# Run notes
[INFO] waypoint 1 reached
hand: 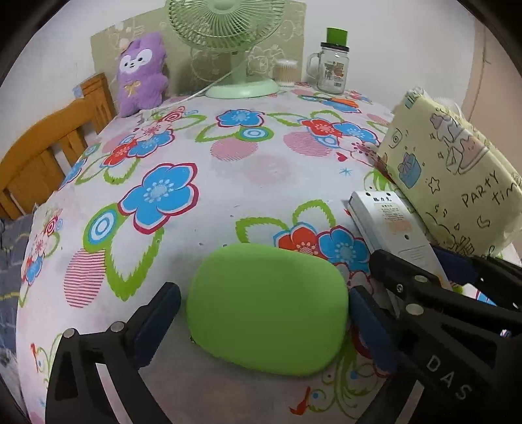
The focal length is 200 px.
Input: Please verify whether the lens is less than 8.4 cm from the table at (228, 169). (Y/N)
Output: N
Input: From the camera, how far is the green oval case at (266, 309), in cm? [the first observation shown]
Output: 9.8 cm
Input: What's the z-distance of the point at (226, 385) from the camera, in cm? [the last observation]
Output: 8.0 cm
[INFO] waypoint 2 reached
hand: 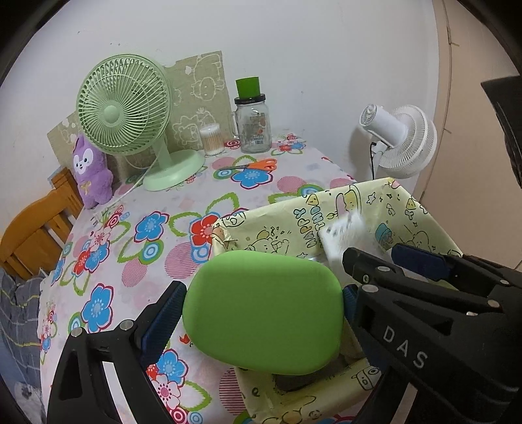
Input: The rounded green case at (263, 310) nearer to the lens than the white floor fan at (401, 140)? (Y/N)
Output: Y
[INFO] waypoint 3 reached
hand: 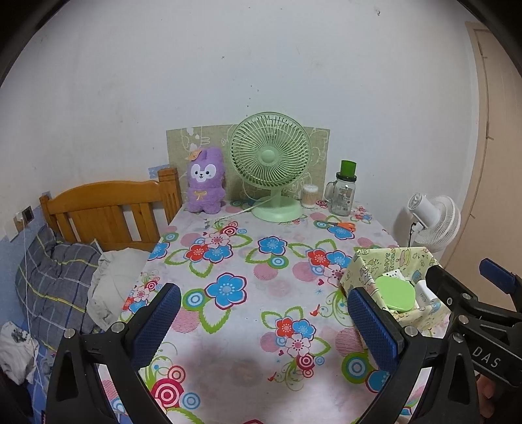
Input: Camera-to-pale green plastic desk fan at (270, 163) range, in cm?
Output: 48.7 cm
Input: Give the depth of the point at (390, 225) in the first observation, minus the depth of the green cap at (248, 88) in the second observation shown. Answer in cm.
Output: -24.2 cm
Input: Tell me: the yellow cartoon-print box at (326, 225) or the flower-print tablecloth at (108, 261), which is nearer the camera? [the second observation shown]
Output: The yellow cartoon-print box
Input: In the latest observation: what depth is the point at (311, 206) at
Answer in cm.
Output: 71.4 cm
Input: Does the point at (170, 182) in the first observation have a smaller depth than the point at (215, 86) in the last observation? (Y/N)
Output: Y
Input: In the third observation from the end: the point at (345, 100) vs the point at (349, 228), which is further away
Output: The point at (345, 100)
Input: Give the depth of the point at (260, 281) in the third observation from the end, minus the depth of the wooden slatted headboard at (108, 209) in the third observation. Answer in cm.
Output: -58.5 cm
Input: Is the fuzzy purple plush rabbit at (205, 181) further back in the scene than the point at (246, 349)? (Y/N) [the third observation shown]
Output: Y
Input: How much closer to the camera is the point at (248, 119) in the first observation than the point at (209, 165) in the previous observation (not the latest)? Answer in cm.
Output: 19.0 cm
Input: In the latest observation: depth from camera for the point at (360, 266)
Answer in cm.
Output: 30.4 cm
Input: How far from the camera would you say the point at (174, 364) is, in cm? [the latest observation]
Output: 23.6 cm
